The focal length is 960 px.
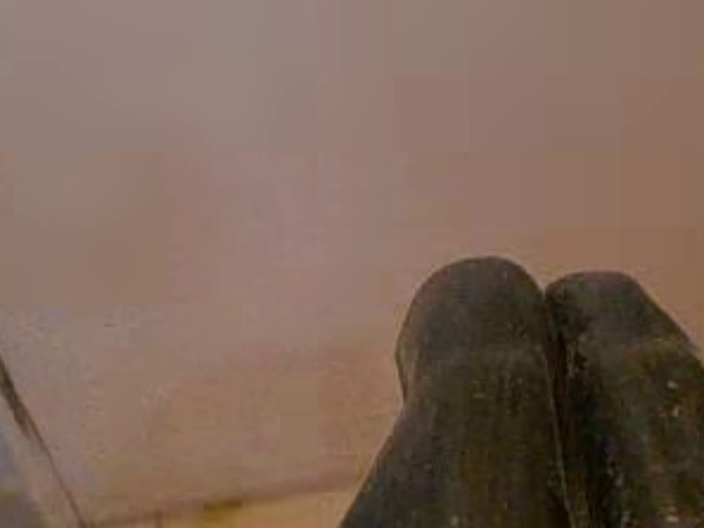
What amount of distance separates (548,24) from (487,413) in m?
0.85

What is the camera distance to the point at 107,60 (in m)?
0.89

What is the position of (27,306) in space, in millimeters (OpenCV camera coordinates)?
(-327, 43, 1019)

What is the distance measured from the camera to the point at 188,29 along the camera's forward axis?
2.877 feet

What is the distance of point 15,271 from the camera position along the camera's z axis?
998 millimetres

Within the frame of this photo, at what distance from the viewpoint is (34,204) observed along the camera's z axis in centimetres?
96.3

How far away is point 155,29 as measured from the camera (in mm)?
878

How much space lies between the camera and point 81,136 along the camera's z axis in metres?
0.93

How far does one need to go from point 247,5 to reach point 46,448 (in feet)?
1.83

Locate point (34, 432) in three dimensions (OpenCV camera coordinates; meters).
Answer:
(-0.345, 0.185, 1.098)

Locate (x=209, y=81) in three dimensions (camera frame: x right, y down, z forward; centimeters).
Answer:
(-12.8, -16.8, 89.9)

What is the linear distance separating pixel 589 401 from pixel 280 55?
0.84m

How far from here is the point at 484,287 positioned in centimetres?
8.8

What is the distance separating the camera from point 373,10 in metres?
0.86

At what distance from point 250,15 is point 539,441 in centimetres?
84.2

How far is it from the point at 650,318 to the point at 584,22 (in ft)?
2.75

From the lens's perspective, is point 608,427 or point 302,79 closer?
point 608,427

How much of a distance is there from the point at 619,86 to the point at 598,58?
37mm

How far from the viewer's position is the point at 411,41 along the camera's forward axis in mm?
875
